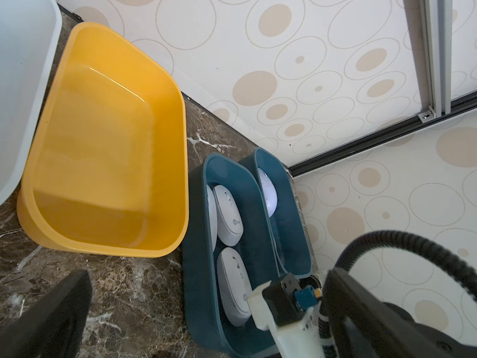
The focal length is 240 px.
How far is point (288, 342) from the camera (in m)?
0.207
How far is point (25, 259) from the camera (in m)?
0.200
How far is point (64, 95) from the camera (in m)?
0.278
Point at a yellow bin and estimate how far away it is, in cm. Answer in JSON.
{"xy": [104, 193], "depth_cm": 27.1}
